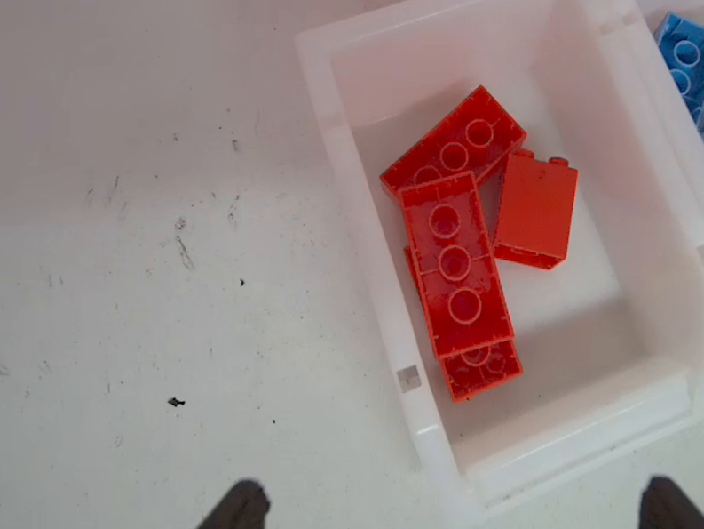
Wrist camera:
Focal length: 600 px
### The spot at (431, 283) is how far from the camera? A rough figure will do. Answer in a sentence.
The depth of the spot at (431, 283) is 25 cm.

### Please determine how far apart the spot at (431, 283) and the spot at (577, 128) are. A rough figure will do. Answer in a sentence.
The spot at (431, 283) and the spot at (577, 128) sit about 9 cm from each other.

### What's the camera depth reading for the spot at (383, 20)? A rough figure will do. Answer in a sentence.
The spot at (383, 20) has a depth from the camera of 22 cm.

